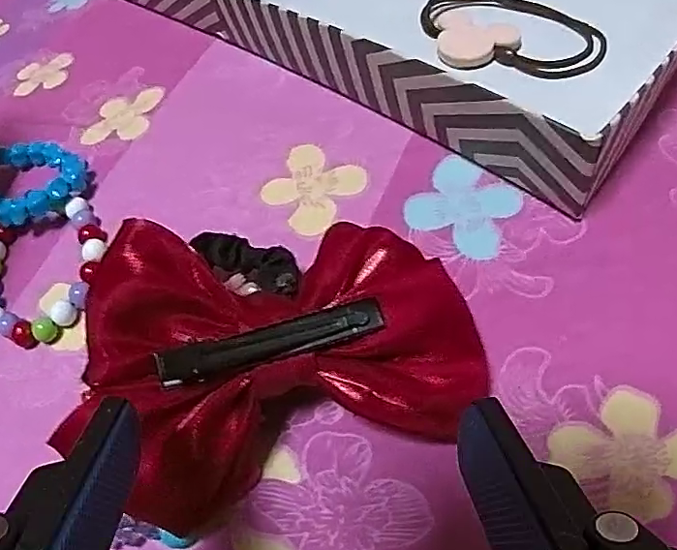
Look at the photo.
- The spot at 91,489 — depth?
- 8.4 cm
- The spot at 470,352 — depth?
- 15.1 cm
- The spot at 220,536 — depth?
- 14.9 cm
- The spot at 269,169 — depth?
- 21.9 cm
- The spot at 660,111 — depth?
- 20.2 cm
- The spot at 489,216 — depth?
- 19.1 cm
